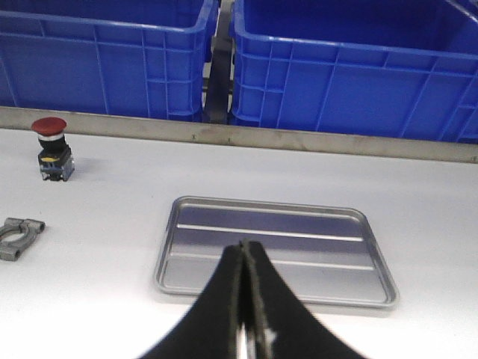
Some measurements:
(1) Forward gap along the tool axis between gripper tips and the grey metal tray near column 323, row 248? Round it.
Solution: 26 centimeters
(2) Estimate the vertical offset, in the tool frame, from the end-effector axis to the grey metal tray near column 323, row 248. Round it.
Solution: Down by 16 centimeters
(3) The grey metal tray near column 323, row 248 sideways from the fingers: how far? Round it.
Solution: Right by 9 centimeters
